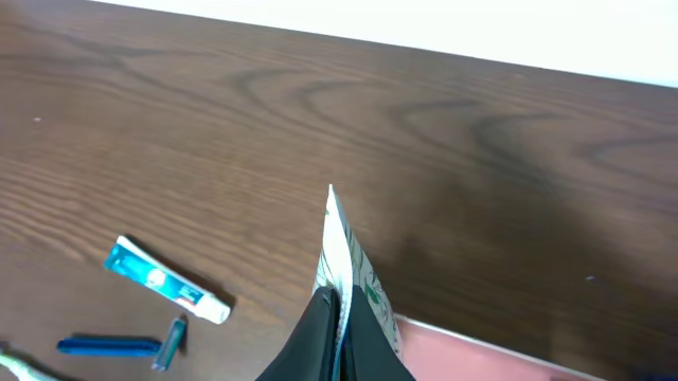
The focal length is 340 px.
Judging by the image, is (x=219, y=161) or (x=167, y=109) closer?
(x=219, y=161)

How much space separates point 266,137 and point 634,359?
1.276ft

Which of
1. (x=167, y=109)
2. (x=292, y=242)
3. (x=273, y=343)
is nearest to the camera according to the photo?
(x=273, y=343)

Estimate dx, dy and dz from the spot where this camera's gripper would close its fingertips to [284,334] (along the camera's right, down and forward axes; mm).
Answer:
(-45, 94, 207)

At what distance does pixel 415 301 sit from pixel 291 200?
15.3cm

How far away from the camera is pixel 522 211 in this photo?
329mm

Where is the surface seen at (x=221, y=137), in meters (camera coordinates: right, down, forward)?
(-0.130, -0.059, 0.392)

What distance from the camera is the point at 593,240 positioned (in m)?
0.313

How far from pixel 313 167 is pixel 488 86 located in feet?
0.724

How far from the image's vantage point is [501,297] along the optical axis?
0.299m

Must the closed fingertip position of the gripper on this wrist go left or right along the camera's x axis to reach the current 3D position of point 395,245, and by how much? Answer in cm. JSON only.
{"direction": "right", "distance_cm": 5.7}

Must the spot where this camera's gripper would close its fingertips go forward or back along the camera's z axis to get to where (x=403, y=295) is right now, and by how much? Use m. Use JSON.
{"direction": "forward", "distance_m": 0.212}

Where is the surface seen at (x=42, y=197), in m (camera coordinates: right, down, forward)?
(-0.326, 0.009, 0.379)

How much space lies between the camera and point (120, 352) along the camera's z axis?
302 mm

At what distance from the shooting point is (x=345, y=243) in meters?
0.091

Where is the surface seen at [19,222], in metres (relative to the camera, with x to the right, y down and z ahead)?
(-0.342, 0.037, 0.368)

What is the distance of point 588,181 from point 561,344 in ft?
0.522

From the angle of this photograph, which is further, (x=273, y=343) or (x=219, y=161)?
(x=219, y=161)

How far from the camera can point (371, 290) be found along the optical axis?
0.343 feet

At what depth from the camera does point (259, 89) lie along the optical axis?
16.36 inches

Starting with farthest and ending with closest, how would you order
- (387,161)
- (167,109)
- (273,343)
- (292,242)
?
(167,109), (387,161), (292,242), (273,343)

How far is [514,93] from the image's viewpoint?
383 millimetres

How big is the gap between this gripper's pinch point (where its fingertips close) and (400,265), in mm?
234

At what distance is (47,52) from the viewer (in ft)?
1.549

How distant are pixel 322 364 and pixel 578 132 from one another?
1.328 feet

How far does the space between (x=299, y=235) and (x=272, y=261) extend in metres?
0.036

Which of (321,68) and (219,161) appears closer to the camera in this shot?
(219,161)
